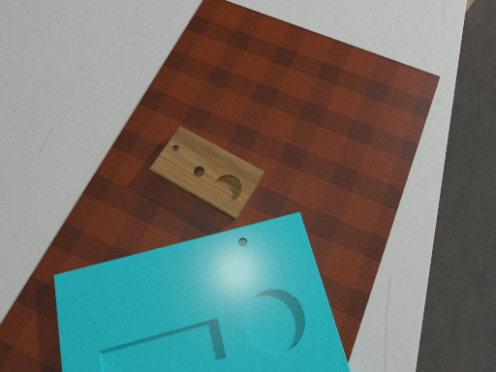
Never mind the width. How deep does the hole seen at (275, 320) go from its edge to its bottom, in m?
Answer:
0.004 m
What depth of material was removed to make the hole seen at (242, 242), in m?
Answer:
0.007 m
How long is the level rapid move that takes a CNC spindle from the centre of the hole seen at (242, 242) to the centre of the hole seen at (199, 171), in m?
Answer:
0.063 m
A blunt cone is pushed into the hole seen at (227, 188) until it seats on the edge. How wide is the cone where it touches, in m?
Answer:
0.021 m
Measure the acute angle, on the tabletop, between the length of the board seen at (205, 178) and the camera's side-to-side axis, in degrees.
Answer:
30 deg
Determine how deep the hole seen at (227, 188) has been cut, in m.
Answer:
0.004 m
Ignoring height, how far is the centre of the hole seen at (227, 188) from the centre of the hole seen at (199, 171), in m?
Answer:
0.026 m
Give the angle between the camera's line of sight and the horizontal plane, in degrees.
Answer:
72 deg
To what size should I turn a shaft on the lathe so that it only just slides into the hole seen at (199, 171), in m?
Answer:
0.009 m
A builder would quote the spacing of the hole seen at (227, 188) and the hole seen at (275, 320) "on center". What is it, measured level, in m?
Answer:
0.099 m
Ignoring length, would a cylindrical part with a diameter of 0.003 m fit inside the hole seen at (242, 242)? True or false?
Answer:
true
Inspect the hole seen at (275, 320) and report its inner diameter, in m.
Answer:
0.041 m
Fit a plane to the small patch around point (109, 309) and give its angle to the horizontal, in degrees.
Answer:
0 deg
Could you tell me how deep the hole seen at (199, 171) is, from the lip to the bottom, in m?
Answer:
0.009 m
